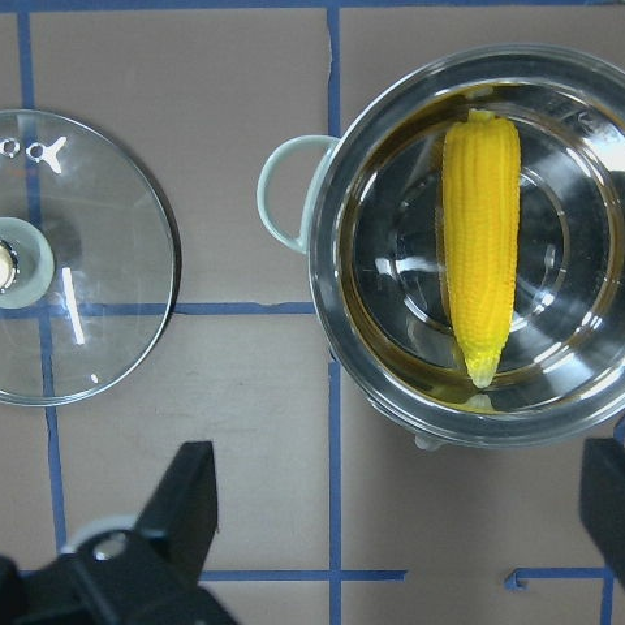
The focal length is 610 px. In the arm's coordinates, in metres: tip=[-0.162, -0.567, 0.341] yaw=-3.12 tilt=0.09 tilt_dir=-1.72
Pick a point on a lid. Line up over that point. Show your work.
Lid: pixel (51, 253)
Spot straight below the gripper: (372, 317)
Gap right in the picture ≈ -0.243 m
Gap up in the picture ≈ 0.050 m
Picture right, in the arm's axes = (cos(yaw), sin(yaw)) = (cos(-3.12), sin(-3.12)) = (-1.000, -0.022)
Picture up, in the arm's axes = (-sin(yaw), cos(yaw)) = (0.022, -1.000)
Move = gap right × picture right + gap up × picture up = -0.243 × (-1.000, -0.022) + 0.050 × (0.022, -1.000) = (0.244, -0.045) m
New position = tip + move = (-0.162, -0.567) + (0.244, -0.045) = (0.082, -0.612) m
Length of the move = √(0.244² + (-0.045)²) = 0.248 m
Lined up before the move (within 0.02 m)? 0.248 ≥ 0.02, so no
